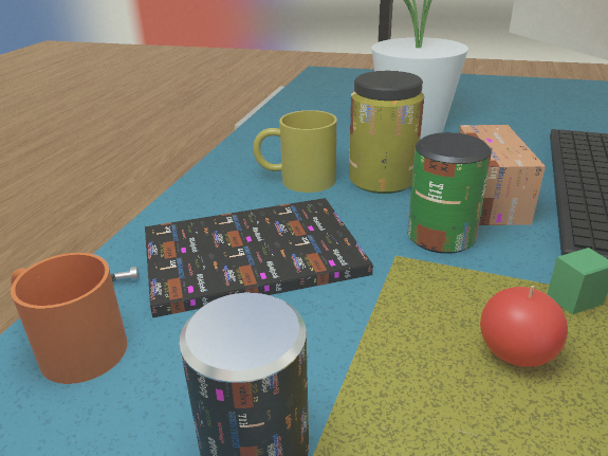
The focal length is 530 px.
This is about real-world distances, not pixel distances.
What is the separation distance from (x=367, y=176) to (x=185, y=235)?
242 mm

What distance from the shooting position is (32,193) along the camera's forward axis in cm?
250.1

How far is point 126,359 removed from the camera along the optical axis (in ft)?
1.437

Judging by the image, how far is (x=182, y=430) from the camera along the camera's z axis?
1.237 feet

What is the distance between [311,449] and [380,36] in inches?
84.26

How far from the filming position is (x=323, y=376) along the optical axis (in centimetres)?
41.9

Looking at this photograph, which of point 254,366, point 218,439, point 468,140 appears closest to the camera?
point 254,366

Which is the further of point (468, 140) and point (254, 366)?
point (468, 140)

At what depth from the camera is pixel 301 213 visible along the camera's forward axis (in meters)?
0.617

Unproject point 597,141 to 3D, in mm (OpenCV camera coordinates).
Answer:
(424, -125, 774)

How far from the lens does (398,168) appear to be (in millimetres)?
661

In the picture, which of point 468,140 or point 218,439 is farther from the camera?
point 468,140

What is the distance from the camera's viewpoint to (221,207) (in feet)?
2.165

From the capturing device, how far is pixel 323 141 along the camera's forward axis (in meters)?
0.659

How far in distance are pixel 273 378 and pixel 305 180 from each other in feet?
1.391

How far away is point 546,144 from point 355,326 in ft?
1.691

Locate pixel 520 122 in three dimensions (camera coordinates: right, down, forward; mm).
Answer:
(363, -177, 894)
